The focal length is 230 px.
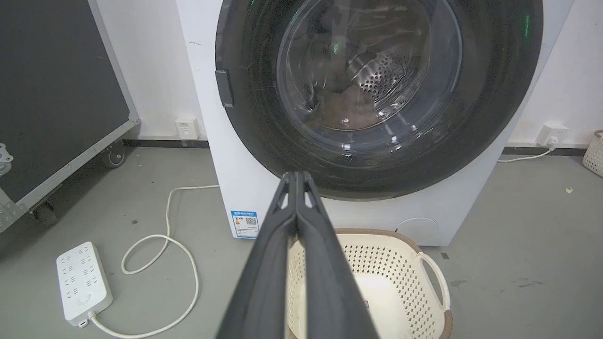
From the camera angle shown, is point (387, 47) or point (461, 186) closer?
point (387, 47)

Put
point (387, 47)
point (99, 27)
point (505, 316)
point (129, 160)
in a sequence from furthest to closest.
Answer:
point (129, 160) > point (99, 27) > point (505, 316) > point (387, 47)

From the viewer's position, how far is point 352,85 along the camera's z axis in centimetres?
44.5

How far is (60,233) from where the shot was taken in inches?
28.91

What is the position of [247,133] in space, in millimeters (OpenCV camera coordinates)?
(-101, -57, 437)

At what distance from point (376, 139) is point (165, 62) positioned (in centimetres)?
93.5

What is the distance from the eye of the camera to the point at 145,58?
0.937 m

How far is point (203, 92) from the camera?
16.65 inches

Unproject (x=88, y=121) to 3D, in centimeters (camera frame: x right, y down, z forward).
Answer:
(-80.0, -16.1, 83.6)

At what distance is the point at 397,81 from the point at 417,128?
0.099m

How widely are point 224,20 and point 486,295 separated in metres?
0.822

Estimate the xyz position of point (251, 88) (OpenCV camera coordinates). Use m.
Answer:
(-0.086, -0.132, 0.400)

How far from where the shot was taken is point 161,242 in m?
0.699

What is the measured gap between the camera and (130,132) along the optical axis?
1147 millimetres

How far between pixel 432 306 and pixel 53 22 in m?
1.292

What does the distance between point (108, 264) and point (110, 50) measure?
83.2 cm

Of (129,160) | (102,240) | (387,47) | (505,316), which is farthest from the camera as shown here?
(129,160)

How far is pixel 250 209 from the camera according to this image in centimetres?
59.5

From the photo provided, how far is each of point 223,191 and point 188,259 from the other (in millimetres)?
257

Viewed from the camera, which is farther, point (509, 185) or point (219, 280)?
point (509, 185)

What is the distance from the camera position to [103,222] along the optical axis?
0.775m

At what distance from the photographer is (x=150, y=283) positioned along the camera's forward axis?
23.32 inches

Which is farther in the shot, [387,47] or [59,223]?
[59,223]
